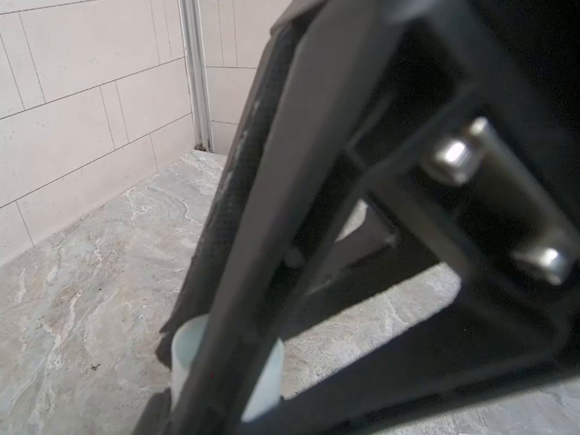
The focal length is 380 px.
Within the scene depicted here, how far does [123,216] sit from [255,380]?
64.0 cm

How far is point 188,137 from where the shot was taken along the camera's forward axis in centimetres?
88.4

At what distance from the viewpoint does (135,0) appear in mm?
666

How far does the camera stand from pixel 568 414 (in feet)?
1.274

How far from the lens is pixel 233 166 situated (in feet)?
0.285

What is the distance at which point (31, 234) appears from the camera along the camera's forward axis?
58.5 cm

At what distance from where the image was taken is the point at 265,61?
0.085 metres

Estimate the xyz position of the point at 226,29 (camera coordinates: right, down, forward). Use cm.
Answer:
(-13.9, -37.3, 77.9)

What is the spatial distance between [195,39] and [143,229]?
43.8 cm

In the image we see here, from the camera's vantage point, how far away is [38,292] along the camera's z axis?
0.481 meters

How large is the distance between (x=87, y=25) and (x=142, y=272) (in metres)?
0.417

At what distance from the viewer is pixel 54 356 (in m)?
0.400

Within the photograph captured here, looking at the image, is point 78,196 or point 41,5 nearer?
point 41,5

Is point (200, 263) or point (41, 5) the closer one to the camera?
point (200, 263)

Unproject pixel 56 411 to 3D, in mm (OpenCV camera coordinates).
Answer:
(-231, 180, 350)

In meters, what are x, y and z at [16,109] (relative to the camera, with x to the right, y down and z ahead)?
(-0.429, -0.158, 0.519)

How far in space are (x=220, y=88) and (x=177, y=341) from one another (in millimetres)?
838

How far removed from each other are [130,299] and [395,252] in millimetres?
448

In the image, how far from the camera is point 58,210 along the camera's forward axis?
2.042ft

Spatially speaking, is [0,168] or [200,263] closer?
[200,263]

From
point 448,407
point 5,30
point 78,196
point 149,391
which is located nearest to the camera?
point 448,407

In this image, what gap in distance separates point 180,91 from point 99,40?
23.3cm

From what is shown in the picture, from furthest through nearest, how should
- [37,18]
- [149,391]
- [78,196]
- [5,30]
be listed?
[78,196] > [37,18] > [5,30] > [149,391]
